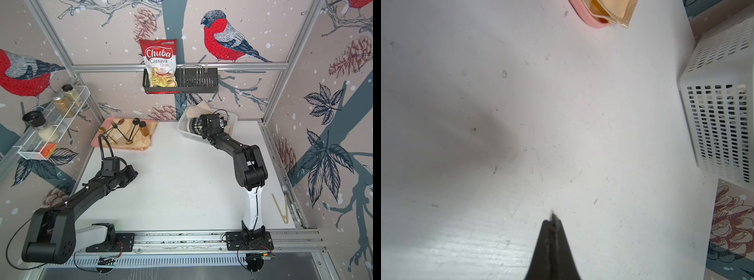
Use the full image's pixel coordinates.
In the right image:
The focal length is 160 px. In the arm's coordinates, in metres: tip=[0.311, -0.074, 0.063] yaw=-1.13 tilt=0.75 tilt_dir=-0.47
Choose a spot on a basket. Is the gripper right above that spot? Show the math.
Basket: pixel (720, 120)
Where the gripper would land: (516, 198)
Gap right in the picture: about 0.393 m
Gap up in the picture: about 0.070 m
Picture right, in the arm's axes = (cos(yaw), sin(yaw)) = (cos(-1.13), sin(-1.13)) = (0.427, -0.904)
Picture up, in the arm's axes = (-sin(yaw), cos(yaw)) = (0.904, 0.427)
Move = gap right * picture right + gap up * picture up = 0.393 * (0.427, -0.904) + 0.070 * (0.904, 0.427) = (0.231, -0.325) m
Target = tip + move = (0.311, -0.074) + (0.231, -0.325) = (0.542, -0.399) m
Length of the move = sqrt(0.231^2 + (-0.325)^2) = 0.399 m
Lined up (within 0.02 m)? 0.399 >= 0.02, so no
